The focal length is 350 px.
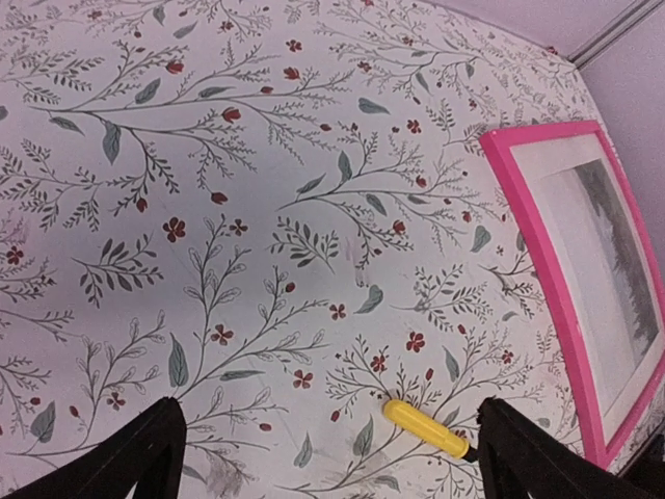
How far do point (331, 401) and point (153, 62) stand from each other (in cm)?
31.3

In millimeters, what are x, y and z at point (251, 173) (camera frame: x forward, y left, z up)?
(259, 58, 54)

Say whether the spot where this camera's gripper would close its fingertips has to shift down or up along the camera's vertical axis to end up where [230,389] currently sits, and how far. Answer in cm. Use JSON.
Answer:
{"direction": "down", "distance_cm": 4.3}

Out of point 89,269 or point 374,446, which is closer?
point 89,269

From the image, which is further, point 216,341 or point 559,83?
point 559,83

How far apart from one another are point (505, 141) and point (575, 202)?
0.141m

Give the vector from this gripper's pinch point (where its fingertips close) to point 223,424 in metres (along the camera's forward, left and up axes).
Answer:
(0.111, 0.069, -0.066)

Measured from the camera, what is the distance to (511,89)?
0.411 metres

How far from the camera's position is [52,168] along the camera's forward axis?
0.209 meters

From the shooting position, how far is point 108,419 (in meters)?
0.181

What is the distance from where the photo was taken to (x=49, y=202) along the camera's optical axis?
7.99 inches

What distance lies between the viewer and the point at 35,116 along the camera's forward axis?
21.2 centimetres

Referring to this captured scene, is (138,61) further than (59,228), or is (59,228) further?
(138,61)

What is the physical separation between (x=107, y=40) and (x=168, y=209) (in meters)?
0.193

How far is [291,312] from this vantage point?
9.48 inches

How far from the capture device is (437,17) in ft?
1.340

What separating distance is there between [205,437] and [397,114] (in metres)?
0.316

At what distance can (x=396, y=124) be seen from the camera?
0.319 metres

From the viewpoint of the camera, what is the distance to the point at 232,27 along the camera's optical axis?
29.3cm

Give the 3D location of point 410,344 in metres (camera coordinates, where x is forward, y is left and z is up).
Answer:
(0.262, -0.063, -0.077)

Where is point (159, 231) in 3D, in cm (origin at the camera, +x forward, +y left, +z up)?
(22.6, 11.8, 0.9)

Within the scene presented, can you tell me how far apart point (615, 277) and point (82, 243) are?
1.971 feet

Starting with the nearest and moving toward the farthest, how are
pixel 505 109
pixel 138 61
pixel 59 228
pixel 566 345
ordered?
1. pixel 59 228
2. pixel 138 61
3. pixel 566 345
4. pixel 505 109

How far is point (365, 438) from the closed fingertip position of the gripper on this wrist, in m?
0.166

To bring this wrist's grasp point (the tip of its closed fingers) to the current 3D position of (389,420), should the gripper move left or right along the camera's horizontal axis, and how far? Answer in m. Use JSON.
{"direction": "right", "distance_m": 0.044}

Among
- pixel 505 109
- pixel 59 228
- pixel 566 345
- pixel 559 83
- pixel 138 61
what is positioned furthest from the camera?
pixel 559 83

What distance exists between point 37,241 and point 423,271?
0.300 metres
